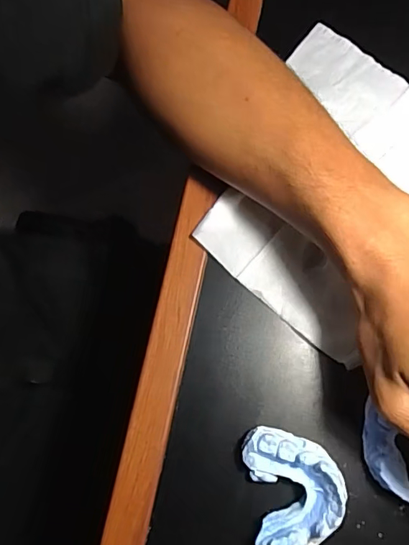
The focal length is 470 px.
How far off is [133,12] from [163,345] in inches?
7.78

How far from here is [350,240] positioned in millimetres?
223

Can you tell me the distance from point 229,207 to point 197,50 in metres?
0.096

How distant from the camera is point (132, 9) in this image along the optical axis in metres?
0.270

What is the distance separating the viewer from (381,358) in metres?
0.215

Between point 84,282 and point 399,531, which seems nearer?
point 399,531

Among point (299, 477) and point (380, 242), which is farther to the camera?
point (299, 477)

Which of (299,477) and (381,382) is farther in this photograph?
(299,477)

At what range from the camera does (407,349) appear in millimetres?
199

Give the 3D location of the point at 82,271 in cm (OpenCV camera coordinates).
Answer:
(-14.1, -0.2, 55.8)

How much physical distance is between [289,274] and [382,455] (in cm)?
11.6

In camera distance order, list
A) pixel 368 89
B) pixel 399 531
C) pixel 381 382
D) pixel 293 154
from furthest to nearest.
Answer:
pixel 368 89 → pixel 399 531 → pixel 293 154 → pixel 381 382

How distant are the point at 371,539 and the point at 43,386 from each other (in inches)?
13.00

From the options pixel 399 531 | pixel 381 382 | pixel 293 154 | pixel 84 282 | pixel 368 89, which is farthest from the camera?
pixel 84 282

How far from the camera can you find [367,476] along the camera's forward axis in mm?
268

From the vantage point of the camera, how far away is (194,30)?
260mm

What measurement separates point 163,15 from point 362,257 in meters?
0.178

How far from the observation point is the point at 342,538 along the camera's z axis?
265 millimetres

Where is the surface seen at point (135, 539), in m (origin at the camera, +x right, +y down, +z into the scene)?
(-0.037, 0.146, 0.267)

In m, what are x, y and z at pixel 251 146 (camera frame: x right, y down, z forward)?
(0.026, -0.069, 0.250)

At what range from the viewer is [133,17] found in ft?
0.882

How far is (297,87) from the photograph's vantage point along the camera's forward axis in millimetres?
255

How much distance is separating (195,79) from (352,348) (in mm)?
182
